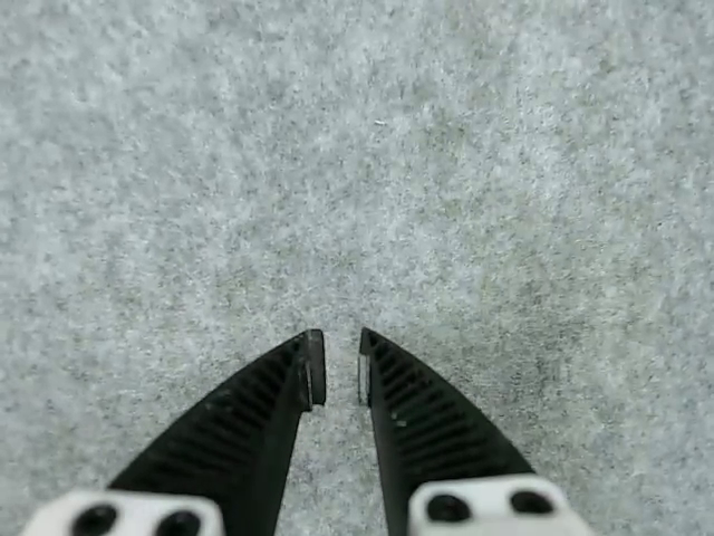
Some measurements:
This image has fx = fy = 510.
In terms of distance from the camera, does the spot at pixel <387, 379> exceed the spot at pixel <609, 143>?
no
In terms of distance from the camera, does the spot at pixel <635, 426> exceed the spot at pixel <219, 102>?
yes
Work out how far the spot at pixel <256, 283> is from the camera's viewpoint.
about 0.161 m
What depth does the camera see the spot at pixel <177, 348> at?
about 0.164 m
